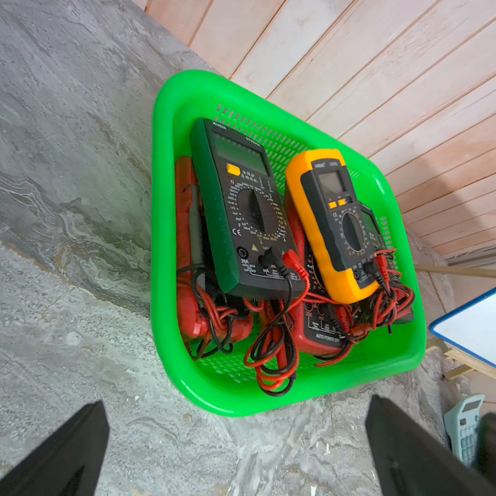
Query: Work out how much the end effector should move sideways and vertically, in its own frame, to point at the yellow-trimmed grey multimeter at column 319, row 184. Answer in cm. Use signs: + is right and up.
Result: +7.4, +2.7
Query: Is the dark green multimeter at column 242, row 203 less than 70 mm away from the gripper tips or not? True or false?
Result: false
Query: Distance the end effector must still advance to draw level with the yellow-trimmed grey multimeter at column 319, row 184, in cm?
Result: 18.7
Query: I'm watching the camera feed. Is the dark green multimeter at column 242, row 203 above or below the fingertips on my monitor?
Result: above
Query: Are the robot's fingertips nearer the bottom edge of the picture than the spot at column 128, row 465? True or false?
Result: false
